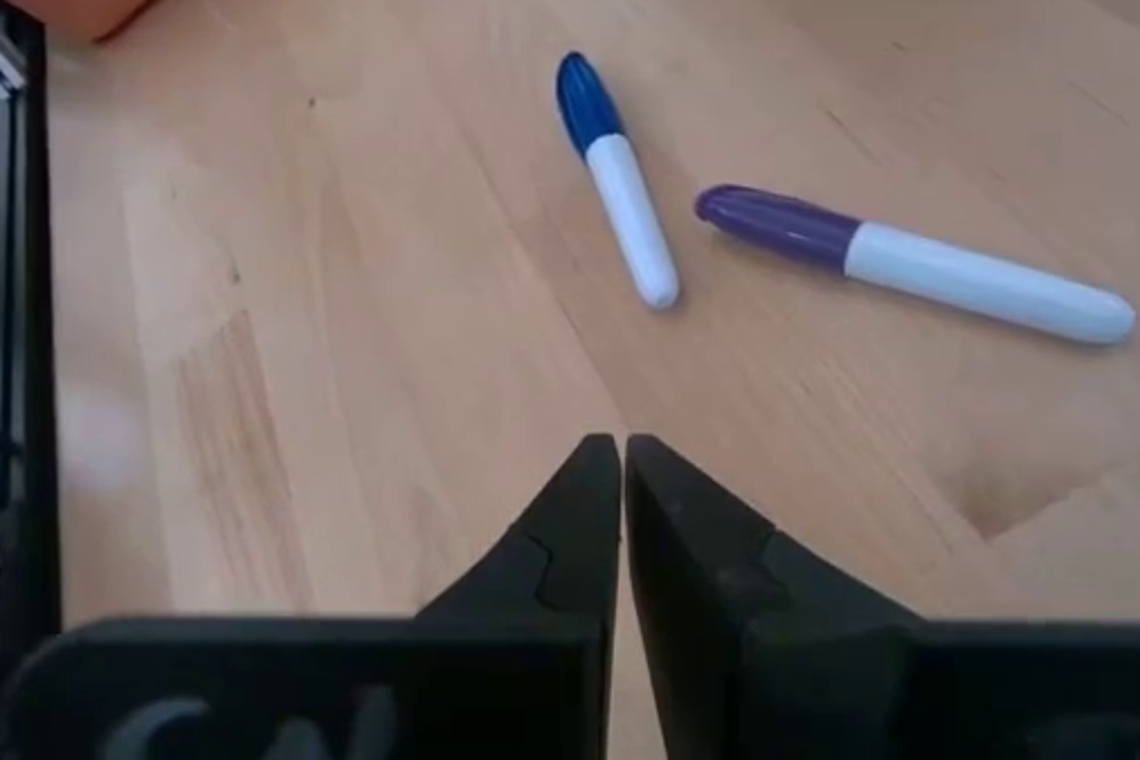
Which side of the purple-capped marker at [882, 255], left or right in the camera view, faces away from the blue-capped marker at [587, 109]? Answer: Right.
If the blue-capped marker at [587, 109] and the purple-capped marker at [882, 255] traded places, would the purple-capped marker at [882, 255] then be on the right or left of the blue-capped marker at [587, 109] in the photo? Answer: Left.
